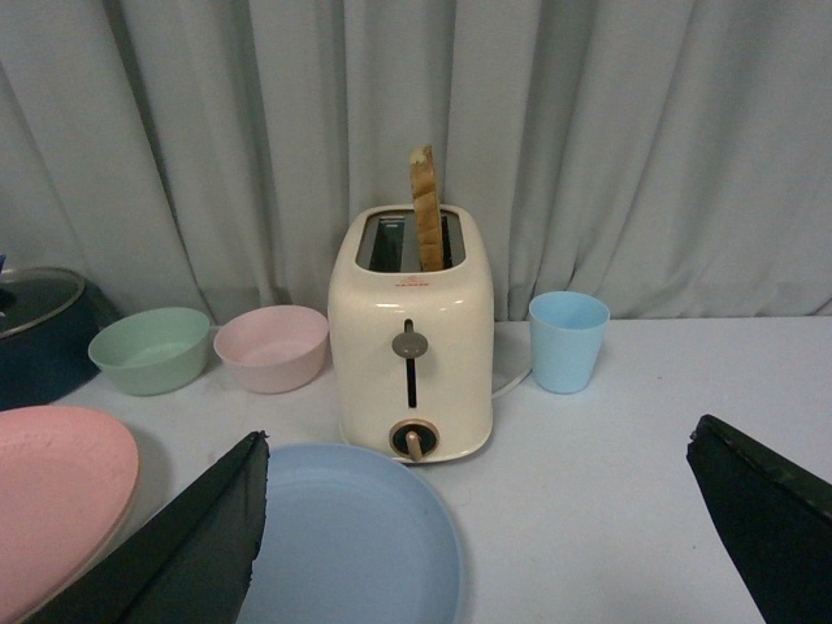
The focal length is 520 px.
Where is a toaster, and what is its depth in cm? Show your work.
Location: (411, 330)
Edges: (330, 333), (493, 333)
Size in the image = 493 - 330 = 163 px
Real size ≈ 12.2 cm
Depth = focal length × real size / size in the image = 520 × 12.2 / 163 = 38.9 cm
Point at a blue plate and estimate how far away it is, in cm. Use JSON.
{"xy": [359, 546], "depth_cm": 37.1}
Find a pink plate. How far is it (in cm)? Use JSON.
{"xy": [68, 458], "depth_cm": 44.3}
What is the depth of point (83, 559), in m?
0.330
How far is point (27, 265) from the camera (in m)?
0.583
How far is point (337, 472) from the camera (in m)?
0.422
